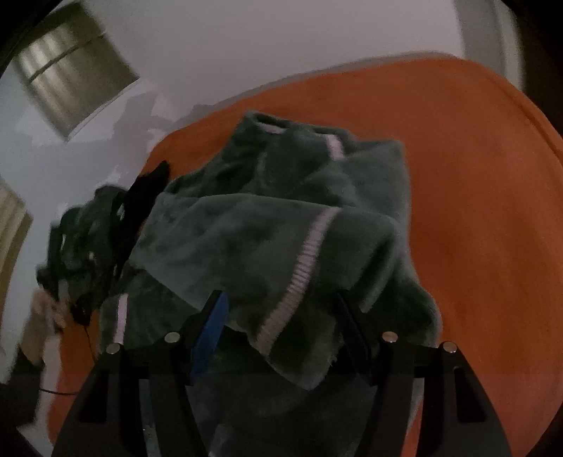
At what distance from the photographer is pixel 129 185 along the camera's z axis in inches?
33.42

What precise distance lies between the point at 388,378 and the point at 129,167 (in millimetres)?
1156

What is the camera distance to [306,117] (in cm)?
42.5

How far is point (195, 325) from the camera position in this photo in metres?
0.087

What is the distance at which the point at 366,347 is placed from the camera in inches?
2.91

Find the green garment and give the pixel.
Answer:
(282, 225)

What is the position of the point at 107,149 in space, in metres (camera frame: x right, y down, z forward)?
(-0.791, -0.401, 0.702)

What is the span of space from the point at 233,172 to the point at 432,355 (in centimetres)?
34.8

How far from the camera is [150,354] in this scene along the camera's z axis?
0.066 metres

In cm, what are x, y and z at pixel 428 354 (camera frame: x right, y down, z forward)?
(6.3, 5.0, 6.5)

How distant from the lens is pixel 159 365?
6.0cm

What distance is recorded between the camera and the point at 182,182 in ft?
1.287

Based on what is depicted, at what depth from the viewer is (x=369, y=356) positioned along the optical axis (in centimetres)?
7.0

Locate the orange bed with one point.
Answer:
[474, 211]
